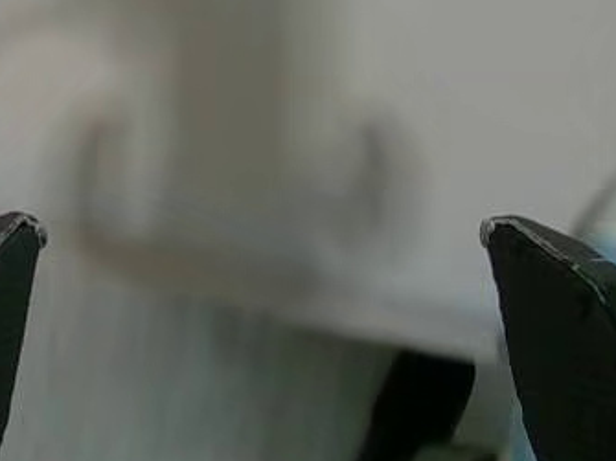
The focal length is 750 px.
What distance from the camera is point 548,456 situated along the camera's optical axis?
0.10m

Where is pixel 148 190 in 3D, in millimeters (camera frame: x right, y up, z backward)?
(-47, 12, -218)

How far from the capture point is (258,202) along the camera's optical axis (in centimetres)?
21.9

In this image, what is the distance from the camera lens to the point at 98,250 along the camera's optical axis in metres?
0.23

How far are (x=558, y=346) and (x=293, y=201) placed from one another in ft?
0.43

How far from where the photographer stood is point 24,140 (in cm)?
21.3

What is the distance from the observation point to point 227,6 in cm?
21.0

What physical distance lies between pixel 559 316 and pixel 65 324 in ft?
2.25

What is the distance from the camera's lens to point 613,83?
212 millimetres

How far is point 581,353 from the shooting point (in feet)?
0.28

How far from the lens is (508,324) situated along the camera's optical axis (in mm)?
110

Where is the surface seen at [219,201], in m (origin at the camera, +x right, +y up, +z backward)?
(-0.026, 0.009, -0.220)

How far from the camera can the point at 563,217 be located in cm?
21.5

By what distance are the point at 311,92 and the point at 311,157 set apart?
0.02 metres

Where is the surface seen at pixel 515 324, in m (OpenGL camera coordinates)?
(0.027, -0.012, -0.106)

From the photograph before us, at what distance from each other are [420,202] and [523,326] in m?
0.11

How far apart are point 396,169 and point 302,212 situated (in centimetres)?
2.9

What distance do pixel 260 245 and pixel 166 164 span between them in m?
0.04
